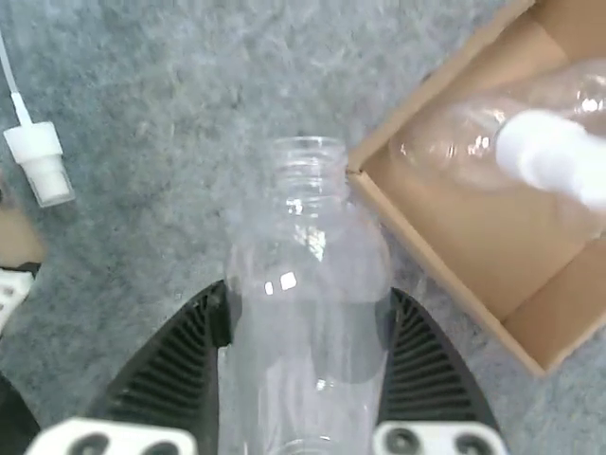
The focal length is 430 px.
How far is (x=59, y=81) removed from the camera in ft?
0.748

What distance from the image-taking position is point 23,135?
8.43 inches

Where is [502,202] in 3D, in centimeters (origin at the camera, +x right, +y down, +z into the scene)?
(11.8, -1.6, 26.6)

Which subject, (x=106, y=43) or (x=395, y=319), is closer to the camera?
(x=395, y=319)

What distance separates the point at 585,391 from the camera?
30.0cm

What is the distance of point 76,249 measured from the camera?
0.798ft

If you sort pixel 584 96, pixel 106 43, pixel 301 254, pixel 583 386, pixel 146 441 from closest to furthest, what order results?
pixel 146 441
pixel 301 254
pixel 106 43
pixel 584 96
pixel 583 386

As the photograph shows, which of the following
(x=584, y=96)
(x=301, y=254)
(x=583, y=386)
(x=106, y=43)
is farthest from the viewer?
(x=583, y=386)

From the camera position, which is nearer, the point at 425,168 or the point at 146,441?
the point at 146,441

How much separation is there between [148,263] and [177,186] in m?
0.048

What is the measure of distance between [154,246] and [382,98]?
15.7 centimetres

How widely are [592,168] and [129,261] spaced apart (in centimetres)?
22.7

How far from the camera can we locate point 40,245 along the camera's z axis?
240mm

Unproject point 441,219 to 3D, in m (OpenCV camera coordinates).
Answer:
(0.079, -0.006, 0.263)

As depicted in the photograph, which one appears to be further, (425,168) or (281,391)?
(425,168)

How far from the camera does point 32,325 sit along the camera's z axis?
0.247 metres

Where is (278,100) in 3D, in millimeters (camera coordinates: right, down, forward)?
(-19, -72, 241)

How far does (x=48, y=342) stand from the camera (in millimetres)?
250

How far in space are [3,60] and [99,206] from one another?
0.291 ft

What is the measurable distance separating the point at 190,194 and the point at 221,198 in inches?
0.67

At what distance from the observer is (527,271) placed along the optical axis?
0.904ft

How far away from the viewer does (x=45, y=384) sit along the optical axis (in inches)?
9.99

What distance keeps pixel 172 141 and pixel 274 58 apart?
0.239 ft
